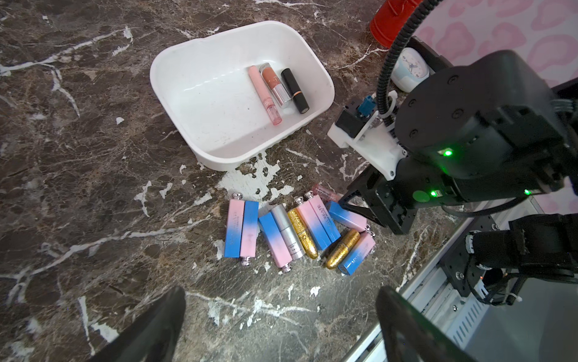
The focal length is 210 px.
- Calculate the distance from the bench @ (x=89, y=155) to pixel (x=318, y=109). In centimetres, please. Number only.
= 33.0
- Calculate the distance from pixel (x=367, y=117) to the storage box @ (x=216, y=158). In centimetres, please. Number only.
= 17.7
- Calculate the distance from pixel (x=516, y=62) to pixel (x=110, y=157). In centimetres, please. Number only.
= 38.1
